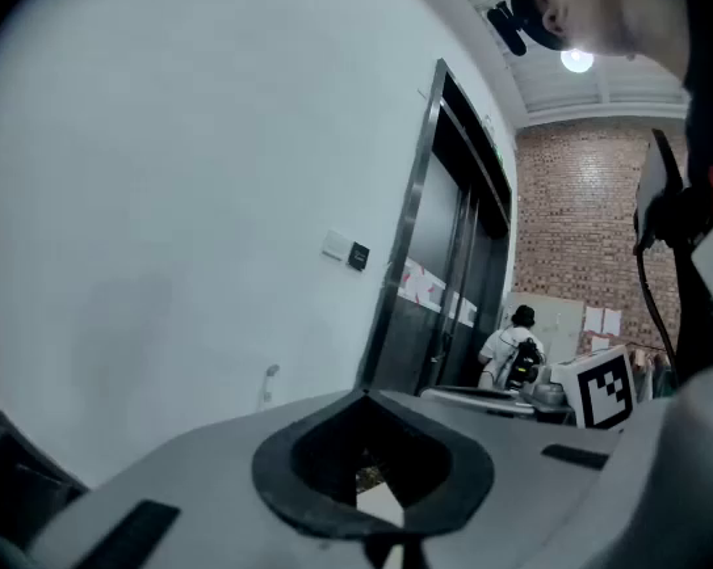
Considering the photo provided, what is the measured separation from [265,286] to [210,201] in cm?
28.4

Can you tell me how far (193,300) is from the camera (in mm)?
441

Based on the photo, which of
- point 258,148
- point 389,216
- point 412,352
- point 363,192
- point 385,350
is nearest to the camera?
point 258,148

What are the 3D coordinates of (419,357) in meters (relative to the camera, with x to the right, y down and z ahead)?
(0.515, 0.593, 1.504)

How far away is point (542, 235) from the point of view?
8.238 feet

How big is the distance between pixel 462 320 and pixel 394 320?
3.989 ft

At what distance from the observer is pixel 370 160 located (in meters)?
0.769

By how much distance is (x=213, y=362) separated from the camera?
47.2 cm

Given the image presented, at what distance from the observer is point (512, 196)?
105.98 inches

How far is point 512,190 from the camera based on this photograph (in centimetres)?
272.3

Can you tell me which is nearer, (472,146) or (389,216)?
(389,216)

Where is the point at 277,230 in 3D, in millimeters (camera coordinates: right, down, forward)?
(-238, -167, 574)

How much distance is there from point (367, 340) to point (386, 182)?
27.72 inches

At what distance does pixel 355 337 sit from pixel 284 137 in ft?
2.533

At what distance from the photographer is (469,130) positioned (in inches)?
61.52

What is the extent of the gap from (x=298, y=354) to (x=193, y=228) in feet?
1.635

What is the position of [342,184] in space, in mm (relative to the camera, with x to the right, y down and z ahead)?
(-54, -372, 697)

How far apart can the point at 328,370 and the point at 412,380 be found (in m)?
1.067

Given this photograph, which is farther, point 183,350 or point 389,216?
point 389,216

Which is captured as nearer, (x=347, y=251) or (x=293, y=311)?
(x=293, y=311)

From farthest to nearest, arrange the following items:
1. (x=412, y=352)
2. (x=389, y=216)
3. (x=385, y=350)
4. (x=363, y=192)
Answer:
(x=412, y=352), (x=385, y=350), (x=389, y=216), (x=363, y=192)

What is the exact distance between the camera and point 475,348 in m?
2.316

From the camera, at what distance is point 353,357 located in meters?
0.797
